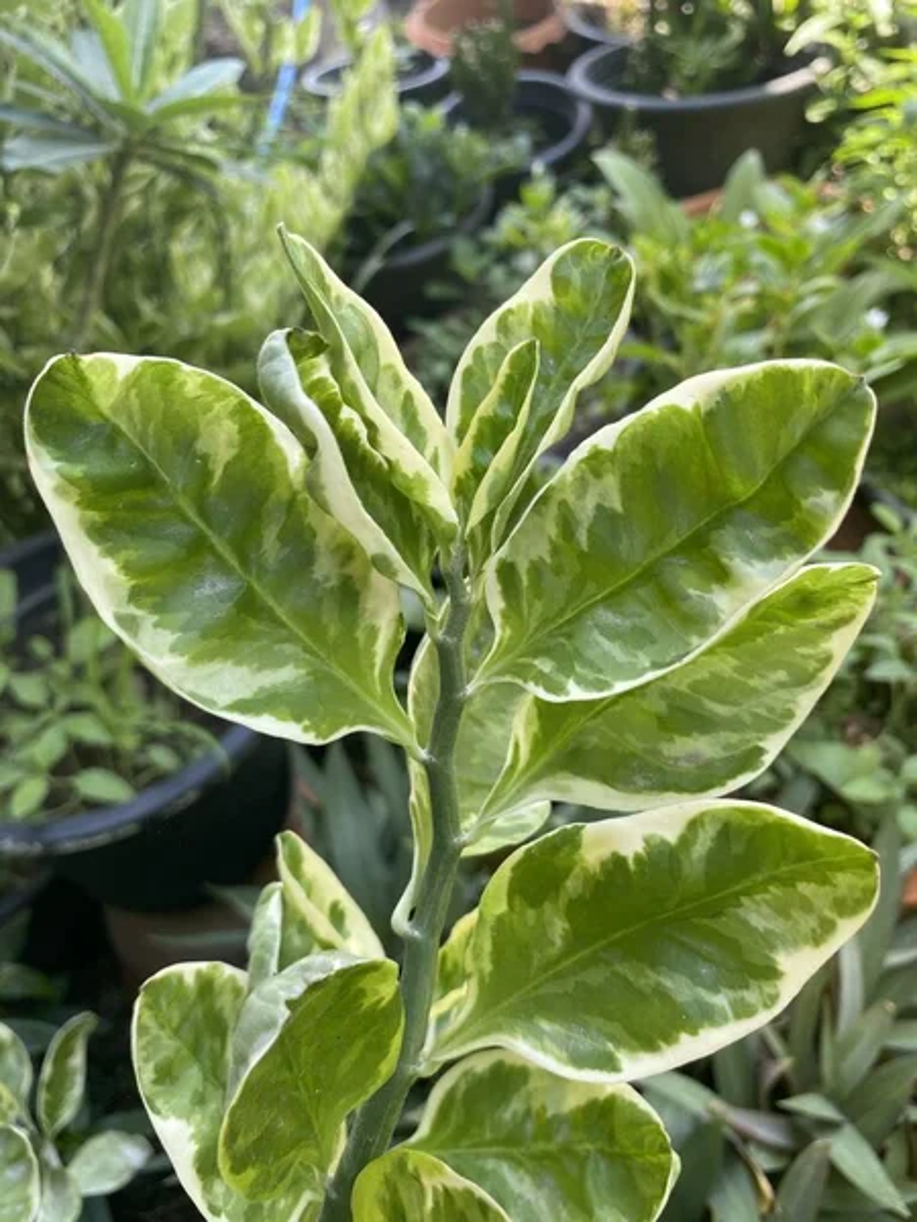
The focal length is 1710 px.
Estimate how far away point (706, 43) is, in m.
2.144
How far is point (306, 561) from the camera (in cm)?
75.4
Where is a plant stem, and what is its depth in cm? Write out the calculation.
Pixel: (102, 249)
Edges: (78, 351), (125, 147)
Apparent span = √((125 − 78)² + (351 − 147)²) = 209 px
Actual span ≈ 15.6 cm
Depth = focal length × actual span ÷ apparent span = 1710 × 15.6 ÷ 209 = 127.6 cm
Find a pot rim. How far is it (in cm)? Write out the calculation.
Pixel: (691, 102)
Edges: (571, 84), (810, 88)
Apparent span = √((810 − 571)² + (88 − 84)²) = 239 px
Actual span ≈ 29.4 cm
Depth = focal length × actual span ÷ apparent span = 1710 × 29.4 ÷ 239 = 210.4 cm
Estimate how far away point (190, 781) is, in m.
1.214
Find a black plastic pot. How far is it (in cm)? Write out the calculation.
Pixel: (699, 119)
Edges: (575, 92), (799, 133)
Apparent span = √((799 − 575)² + (133 − 92)²) = 228 px
Actual span ≈ 28.4 cm
Depth = focal length × actual span ÷ apparent span = 1710 × 28.4 ÷ 228 = 213.0 cm
